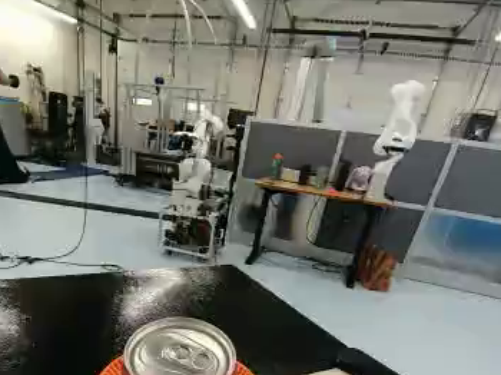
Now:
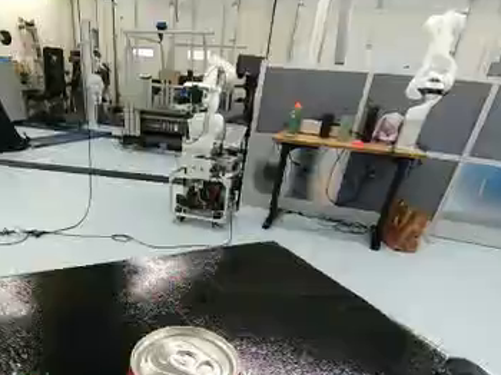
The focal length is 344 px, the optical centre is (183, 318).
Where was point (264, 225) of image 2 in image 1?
[247, 261]
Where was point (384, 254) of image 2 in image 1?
[357, 292]
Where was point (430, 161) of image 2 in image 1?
[397, 209]
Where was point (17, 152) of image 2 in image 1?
[17, 184]
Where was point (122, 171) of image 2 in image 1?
[116, 206]
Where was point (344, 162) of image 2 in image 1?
[321, 208]
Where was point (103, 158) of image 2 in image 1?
[99, 193]
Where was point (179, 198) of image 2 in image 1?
[168, 232]
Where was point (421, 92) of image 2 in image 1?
[385, 149]
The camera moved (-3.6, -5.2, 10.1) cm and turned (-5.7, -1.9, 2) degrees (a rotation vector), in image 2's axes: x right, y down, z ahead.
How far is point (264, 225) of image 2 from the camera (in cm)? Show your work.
Match in image 1: (247, 261)
Lens distortion: small
With the camera's turn undone = (247, 261) rotated by (5.7, 1.9, -2) degrees = (258, 222)
Disparity in x = 258 − 264 = -6 px, too small to triangulate
Estimated depth ≈ 308.6 cm
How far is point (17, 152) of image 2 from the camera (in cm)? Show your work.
Match in image 1: (17, 184)
Lens distortion: small
With the camera's turn undone = (17, 184) rotated by (5.7, 1.9, -2) degrees = (19, 151)
Disparity in x = 19 − 17 = 2 px, too small to triangulate
Estimated depth ≈ 487.9 cm
